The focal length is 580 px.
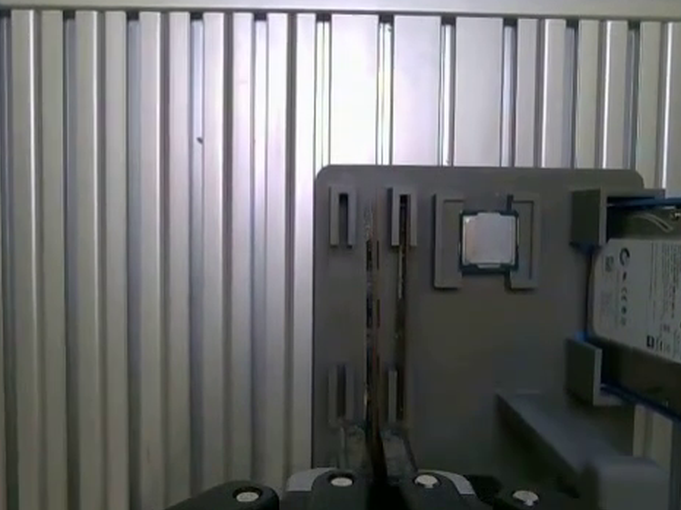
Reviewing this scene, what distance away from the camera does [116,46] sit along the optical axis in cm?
35.6

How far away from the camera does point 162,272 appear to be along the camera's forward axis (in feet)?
1.186

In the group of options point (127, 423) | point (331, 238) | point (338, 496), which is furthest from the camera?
point (127, 423)

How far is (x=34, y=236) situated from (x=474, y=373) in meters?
0.289

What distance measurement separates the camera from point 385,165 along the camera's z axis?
357mm

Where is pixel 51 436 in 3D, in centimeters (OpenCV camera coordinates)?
(-18.5, 11.6, 36.3)

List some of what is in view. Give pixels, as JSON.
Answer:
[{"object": "ram", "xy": [374, 342]}]

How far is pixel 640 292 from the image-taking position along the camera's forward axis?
0.303 m

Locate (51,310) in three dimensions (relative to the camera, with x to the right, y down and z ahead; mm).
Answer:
(-183, 35, 360)

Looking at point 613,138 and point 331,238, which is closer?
point 331,238

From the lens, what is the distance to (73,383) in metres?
0.364

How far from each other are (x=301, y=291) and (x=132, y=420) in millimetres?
137

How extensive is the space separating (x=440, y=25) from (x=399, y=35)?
2.7cm

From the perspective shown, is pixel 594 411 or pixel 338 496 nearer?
pixel 338 496

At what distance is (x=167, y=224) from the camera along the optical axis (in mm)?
361

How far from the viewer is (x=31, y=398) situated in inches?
14.24

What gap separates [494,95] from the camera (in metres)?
0.364

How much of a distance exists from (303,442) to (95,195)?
204mm
